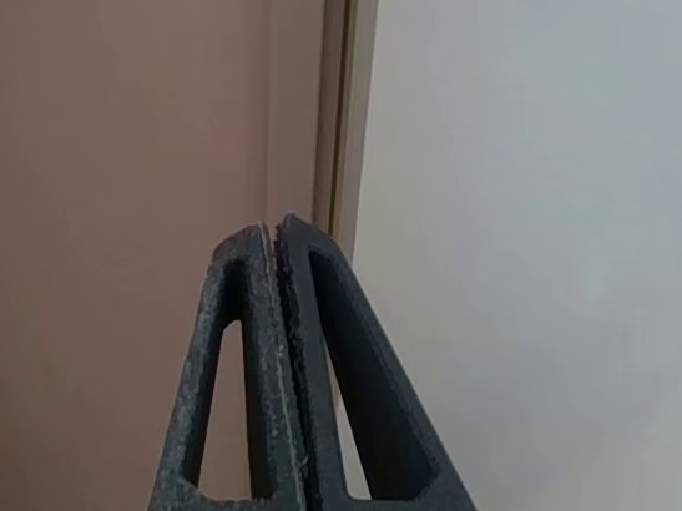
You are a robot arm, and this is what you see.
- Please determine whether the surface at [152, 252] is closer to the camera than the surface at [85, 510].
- Yes.
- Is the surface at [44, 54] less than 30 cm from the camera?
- No.
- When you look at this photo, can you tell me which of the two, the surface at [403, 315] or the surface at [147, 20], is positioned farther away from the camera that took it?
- The surface at [403, 315].
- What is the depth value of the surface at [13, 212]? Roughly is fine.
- 56 cm from the camera.
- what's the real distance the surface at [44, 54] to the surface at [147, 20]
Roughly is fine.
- Just about 7 cm.
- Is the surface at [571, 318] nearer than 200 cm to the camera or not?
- Yes.
